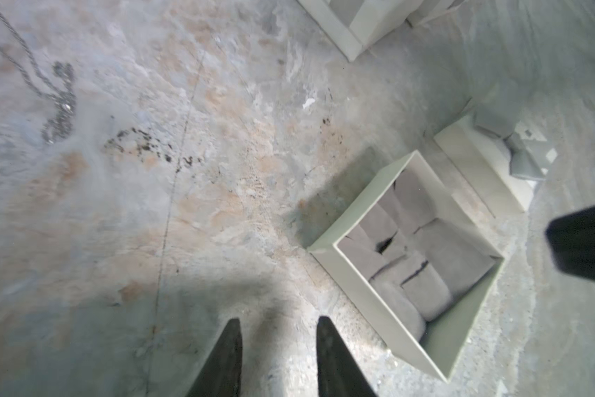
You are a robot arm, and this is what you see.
finger alignment to the box @ (356, 16) ... Right: 0.052 m, then up: 0.114 m.
